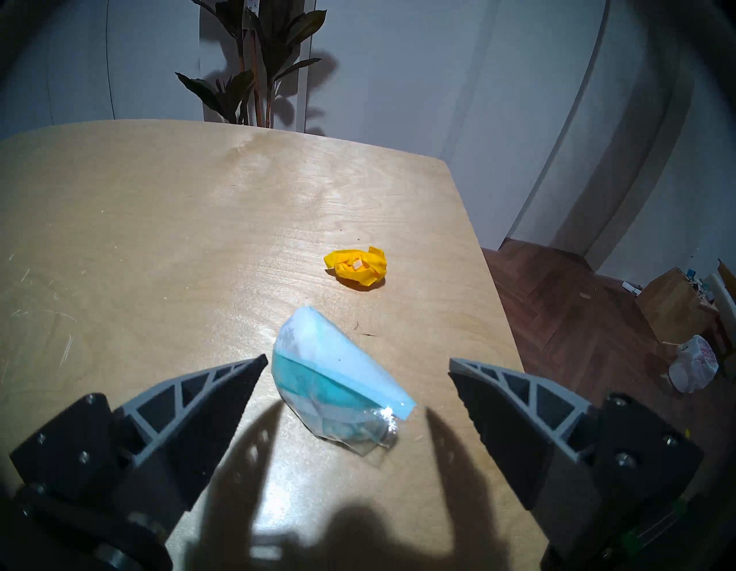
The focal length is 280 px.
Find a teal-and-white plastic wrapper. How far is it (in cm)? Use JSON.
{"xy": [341, 393], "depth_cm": 11.8}
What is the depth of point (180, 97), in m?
1.389
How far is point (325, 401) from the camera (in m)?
0.123
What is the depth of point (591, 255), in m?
1.810
